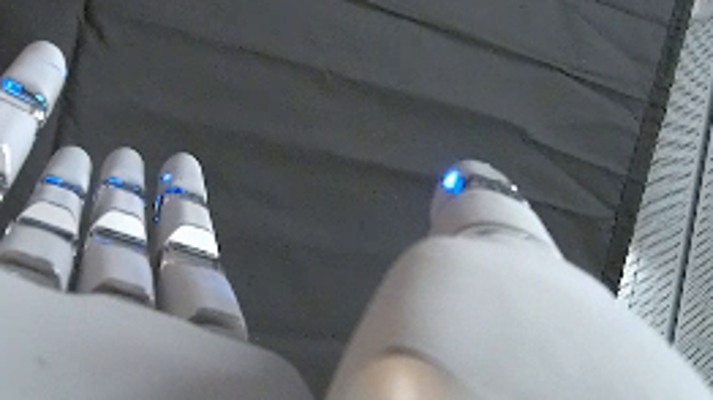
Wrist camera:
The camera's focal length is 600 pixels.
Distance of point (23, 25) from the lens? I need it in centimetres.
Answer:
Roughly 52.8 cm from the viewpoint.
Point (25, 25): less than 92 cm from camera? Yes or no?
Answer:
yes
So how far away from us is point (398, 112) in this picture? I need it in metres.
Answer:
The camera is 0.751 m from point (398, 112).
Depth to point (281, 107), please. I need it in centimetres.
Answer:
Maybe 67.9 cm.
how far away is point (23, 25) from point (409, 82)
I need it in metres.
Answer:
The distance is about 0.445 m.
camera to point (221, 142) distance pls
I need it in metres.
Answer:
Depth: 0.649 m.
